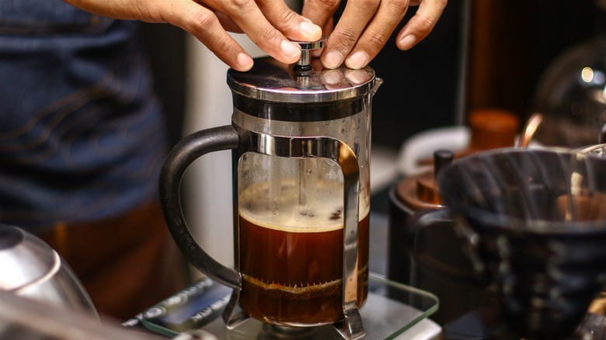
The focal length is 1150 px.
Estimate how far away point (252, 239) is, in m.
0.84
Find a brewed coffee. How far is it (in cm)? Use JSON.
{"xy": [297, 260], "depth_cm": 82.3}
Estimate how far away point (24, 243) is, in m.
0.79
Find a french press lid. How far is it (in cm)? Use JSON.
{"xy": [300, 80], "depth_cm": 81.0}
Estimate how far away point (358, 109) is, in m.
0.82
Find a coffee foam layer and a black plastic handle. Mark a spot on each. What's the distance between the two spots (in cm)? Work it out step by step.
Coffee foam layer: at (295, 208), depth ~ 82.1 cm
Black plastic handle: at (174, 198), depth ~ 82.1 cm
Difference across the image ~ 8.7 cm
Depth difference = 82.1 - 82.1 = 0.0 cm
Distance = sqrt(difference across the image**2 + depth difference**2) = sqrt(8.7**2 + 0.0**2) = 8.7 cm
